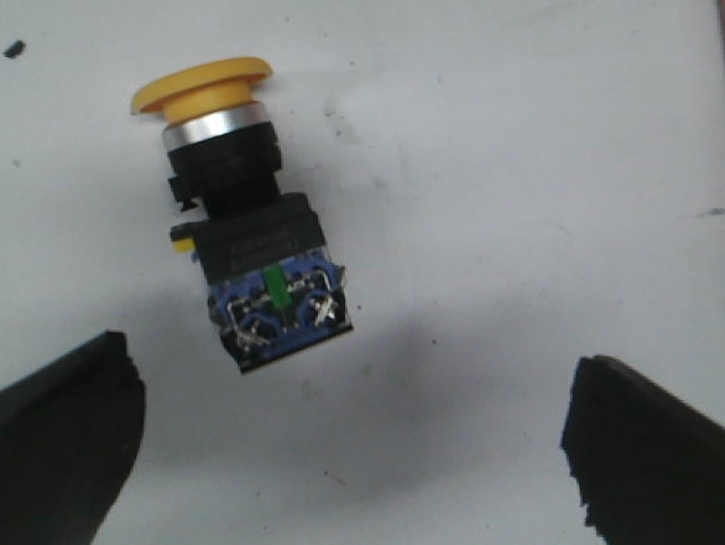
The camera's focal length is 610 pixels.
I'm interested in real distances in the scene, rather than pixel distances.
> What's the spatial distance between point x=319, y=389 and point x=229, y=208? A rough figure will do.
A straight line from point x=319, y=389 to point x=229, y=208 would be 66 millimetres long.
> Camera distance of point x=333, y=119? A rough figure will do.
The camera's distance to point x=333, y=119 comes out to 186 millimetres.
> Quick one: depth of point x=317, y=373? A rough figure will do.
In camera coordinates, point x=317, y=373 has a depth of 190 millimetres.
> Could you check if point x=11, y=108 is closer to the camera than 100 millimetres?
Nope.
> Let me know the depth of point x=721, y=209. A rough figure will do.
The camera's distance to point x=721, y=209 comes out to 220 millimetres.
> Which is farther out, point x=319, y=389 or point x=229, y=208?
Comparing point x=319, y=389 with point x=229, y=208, the object at greater depth is point x=319, y=389.
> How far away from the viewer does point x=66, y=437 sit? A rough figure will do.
The camera's distance to point x=66, y=437 comes out to 79 millimetres.
